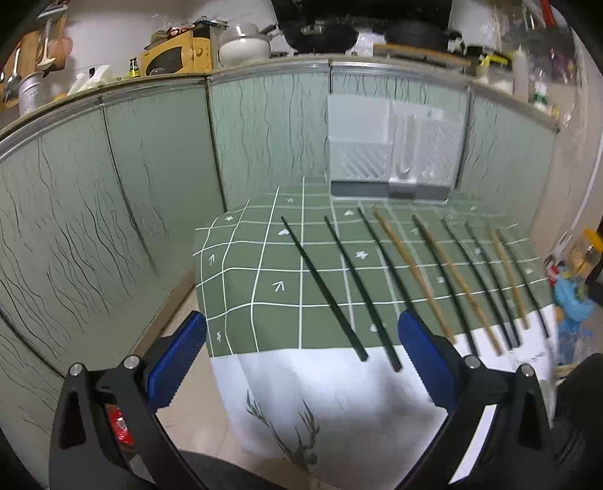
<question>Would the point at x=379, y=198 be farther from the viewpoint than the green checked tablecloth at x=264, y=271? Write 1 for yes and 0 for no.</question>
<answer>1</answer>
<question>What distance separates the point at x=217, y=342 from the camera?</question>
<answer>The camera is 25.2 cm from the point at x=217, y=342.</answer>
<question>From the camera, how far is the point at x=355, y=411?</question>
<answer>Maybe 14.1 cm.</answer>
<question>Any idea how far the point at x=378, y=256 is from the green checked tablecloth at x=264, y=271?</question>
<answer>Around 14.0 cm.</answer>
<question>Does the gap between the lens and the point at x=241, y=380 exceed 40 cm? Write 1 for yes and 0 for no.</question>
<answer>0</answer>
